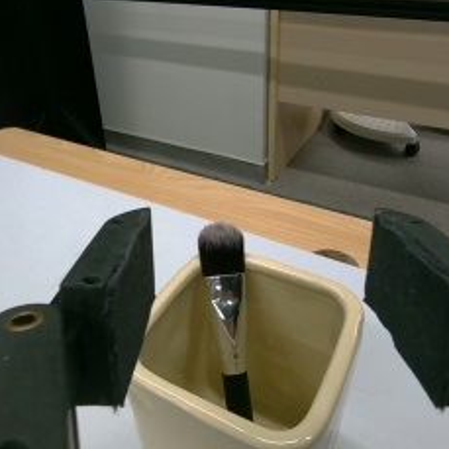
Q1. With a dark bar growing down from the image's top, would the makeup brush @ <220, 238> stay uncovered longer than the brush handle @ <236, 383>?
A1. no

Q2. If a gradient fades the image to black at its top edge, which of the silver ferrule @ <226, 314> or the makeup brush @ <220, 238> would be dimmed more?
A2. the makeup brush

